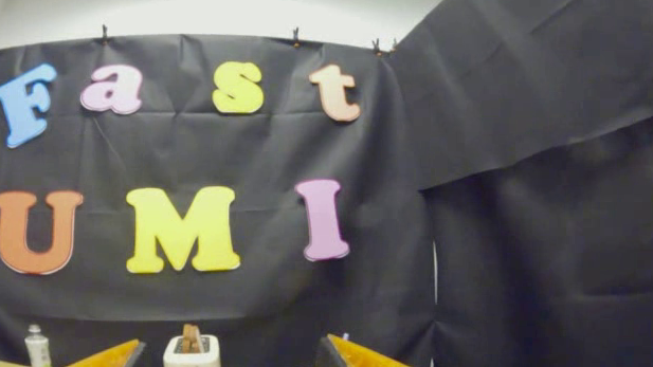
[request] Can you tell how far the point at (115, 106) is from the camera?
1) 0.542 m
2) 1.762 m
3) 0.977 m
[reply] 3
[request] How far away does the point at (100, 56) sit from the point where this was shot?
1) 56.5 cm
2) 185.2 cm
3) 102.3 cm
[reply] 3
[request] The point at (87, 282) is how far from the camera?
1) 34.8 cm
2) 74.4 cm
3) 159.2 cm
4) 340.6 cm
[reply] 2
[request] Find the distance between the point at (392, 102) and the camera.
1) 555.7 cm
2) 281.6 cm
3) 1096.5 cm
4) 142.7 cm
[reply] 4
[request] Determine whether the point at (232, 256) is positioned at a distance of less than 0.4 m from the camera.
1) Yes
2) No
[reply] 2
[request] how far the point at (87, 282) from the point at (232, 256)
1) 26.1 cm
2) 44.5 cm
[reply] 2
